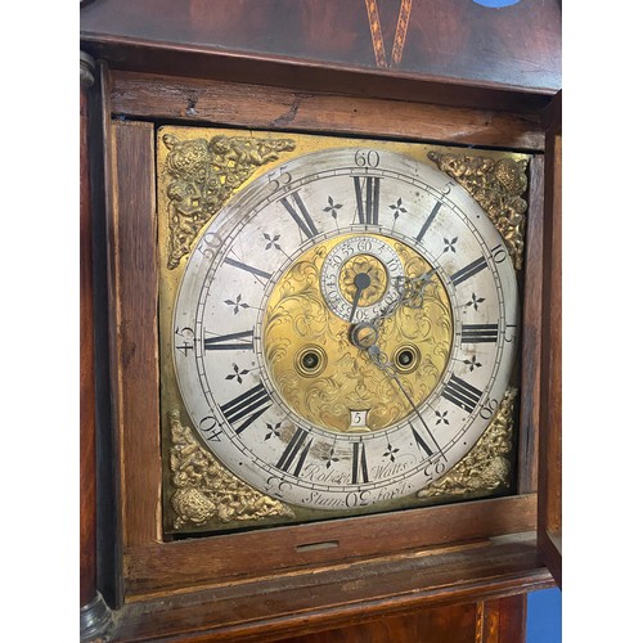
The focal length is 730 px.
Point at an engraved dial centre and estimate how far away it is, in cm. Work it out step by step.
Location: (342, 345)
Opposite edges: (327, 427), (383, 237)
Span in pixels = √((383 − 327)² + (427 − 237)²) = 198 px
Physical span ≈ 16.2 cm
Distance = focal length × physical span ÷ span in pixels = 730 × 16.2 ÷ 198 = 59.7 cm
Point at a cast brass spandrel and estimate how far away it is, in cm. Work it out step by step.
Location: (211, 486)
Opposite edges: (170, 454), (289, 517)
Span in pixels = √((289 − 170)² + (517 − 454)²) = 135 px
Physical span ≈ 10.6 cm
Distance = focal length × physical span ÷ span in pixels = 730 × 10.6 ÷ 135 = 57.3 cm
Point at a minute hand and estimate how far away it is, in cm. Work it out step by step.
Location: (396, 380)
Opposite edges: (371, 346), (445, 459)
Span in pixels = √((445 − 371)² + (459 − 346)²) = 135 px
Physical span ≈ 11.1 cm
Distance = focal length × physical span ÷ span in pixels = 730 × 11.1 ÷ 135 = 60.0 cm
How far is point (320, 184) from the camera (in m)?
0.582
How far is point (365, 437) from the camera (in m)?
0.604
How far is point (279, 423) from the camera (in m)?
0.584
